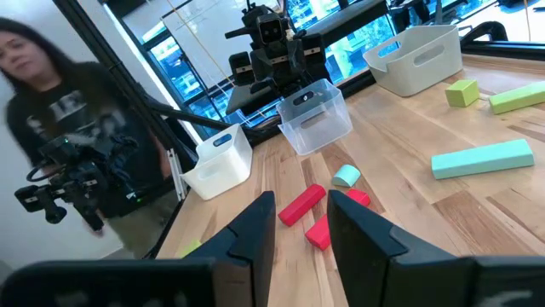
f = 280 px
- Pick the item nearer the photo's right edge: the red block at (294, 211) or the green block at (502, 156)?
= the green block
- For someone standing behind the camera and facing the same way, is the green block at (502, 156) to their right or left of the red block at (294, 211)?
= right
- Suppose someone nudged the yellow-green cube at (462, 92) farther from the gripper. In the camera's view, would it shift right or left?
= right
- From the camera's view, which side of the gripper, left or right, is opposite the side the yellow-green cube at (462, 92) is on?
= left
